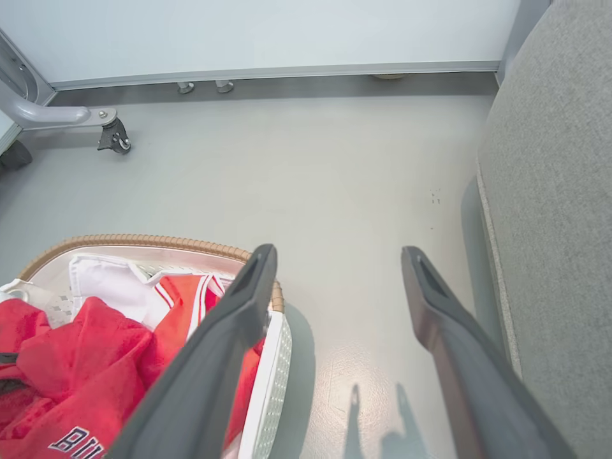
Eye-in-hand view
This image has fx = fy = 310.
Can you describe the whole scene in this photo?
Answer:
A gripper with two dark grey fingers is held above a smooth, pale grey floor. A light-coloured basket with a tan rim holds red and white clothing at the lower left, and a grey fabric-covered surface runs along the right side. At the back there is a white panel, with a wheeled metal leg near the left edge.
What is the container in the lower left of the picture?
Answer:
A white basket with a tan rim
What depth would a depth sensor at the camera report for the spot at pixel (101, 104)? Roughly is fine. Reply in plain English.
Answer:
The camera sees the spot at pixel (101, 104) at a depth of 76 centimetres.
What's the z-distance of the caster at (113, 137) from the camera? Roughly is fine. Reply in plain English.
Answer:
From the lens, the caster at (113, 137) is about 62 centimetres away.
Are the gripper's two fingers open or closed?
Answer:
The gripper's fingers are open, with a gap between them.
